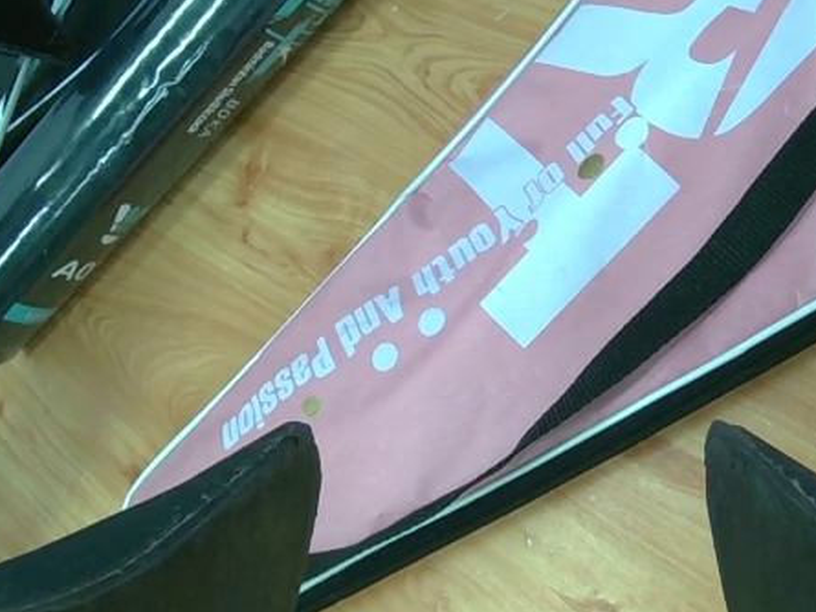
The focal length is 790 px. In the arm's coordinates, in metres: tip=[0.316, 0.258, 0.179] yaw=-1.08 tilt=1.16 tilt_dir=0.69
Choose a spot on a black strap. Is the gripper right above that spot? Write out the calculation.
Black strap: at (815, 149)
Going straight down, the gripper lands at: (684, 490)
Error right in the picture ≈ 0.059 m
Error up in the picture ≈ 0.112 m
Picture right, in the arm's axes = (cos(yaw), sin(yaw)) = (cos(-1.08), sin(-1.08)) = (0.471, -0.882)
Picture up, in the arm's axes = (-sin(yaw), cos(yaw)) = (0.882, 0.471)
Move = error right × picture right + error up × picture up = 0.059 × (0.471, -0.882) + 0.112 × (0.882, 0.471) = (0.127, 0.001) m
Goal = tip + move = (0.316, 0.258) + (0.127, 0.001) = (0.443, 0.259) m
Distance to move = √(0.127² + 0.001²) = 0.127 m
Lined up (within 0.02 m)? 0.127 ≥ 0.02, so no
